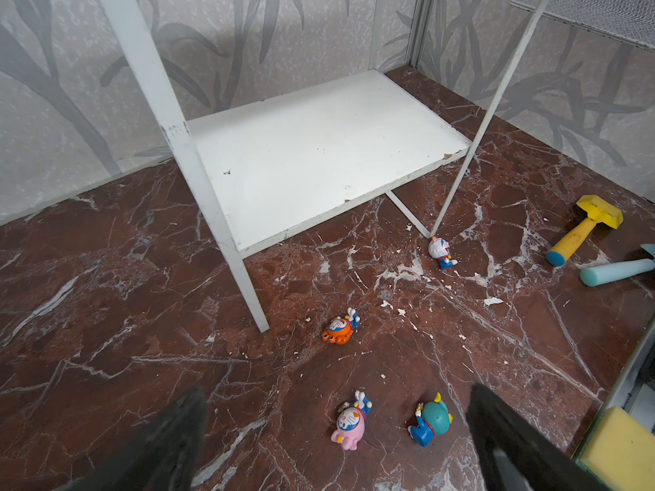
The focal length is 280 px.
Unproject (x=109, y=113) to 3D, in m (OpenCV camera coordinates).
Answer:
(-0.372, -0.212, 0.484)

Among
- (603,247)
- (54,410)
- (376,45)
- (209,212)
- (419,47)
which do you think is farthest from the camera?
(419,47)

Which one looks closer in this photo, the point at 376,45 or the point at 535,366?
the point at 535,366

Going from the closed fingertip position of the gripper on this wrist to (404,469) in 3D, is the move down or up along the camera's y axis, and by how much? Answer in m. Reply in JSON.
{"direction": "down", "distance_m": 0.166}

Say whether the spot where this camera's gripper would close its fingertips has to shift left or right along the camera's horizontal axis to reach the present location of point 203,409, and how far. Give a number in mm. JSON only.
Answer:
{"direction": "left", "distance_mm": 45}

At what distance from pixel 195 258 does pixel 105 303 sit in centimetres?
12.1

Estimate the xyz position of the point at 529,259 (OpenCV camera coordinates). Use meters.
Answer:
(0.318, 0.020, 0.421)

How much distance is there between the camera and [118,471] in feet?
0.20

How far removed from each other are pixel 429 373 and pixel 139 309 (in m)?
0.38

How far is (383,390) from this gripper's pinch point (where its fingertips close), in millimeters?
261

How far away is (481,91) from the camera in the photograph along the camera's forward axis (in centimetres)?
71.2

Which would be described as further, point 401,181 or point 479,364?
point 479,364

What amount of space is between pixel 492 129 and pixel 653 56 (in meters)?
0.25

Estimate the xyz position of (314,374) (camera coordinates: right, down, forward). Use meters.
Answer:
(-0.015, 0.144, 0.333)

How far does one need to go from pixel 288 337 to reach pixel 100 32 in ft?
1.64

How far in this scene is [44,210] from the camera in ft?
1.55

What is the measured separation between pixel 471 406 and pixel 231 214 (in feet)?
0.73

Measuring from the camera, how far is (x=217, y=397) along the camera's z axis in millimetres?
320

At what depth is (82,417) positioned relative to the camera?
0.31 meters

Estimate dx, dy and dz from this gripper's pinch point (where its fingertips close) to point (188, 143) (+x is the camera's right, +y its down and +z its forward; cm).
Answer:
(-7.5, -10.0, 5.2)

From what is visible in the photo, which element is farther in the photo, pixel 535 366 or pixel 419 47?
pixel 419 47

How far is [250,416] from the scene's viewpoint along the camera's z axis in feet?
1.01

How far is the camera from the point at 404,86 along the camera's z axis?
706mm

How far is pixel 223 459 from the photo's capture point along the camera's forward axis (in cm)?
28.9

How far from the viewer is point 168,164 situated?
0.54 m

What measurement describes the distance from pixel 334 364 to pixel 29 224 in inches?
20.65

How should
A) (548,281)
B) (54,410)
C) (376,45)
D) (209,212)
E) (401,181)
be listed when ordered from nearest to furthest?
(209,212), (401,181), (54,410), (548,281), (376,45)
